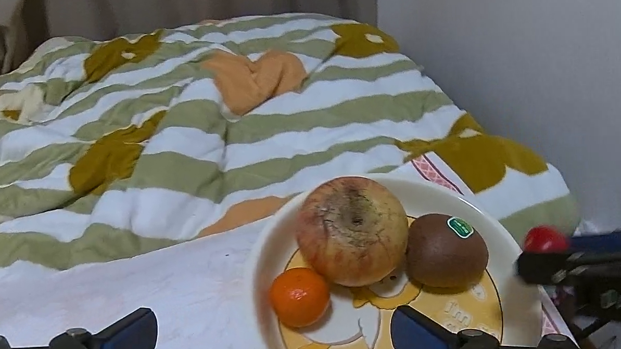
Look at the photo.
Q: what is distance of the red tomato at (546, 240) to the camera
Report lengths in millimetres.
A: Around 180 millimetres
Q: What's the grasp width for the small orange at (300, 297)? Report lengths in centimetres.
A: Around 3.7 centimetres
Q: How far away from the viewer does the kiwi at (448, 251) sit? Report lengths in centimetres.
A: Around 24.1 centimetres
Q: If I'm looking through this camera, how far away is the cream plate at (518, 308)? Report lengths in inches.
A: Around 9.1 inches
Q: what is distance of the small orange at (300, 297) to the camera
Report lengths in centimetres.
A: Around 23.2 centimetres
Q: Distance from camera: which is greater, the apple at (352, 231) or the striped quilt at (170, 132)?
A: The striped quilt
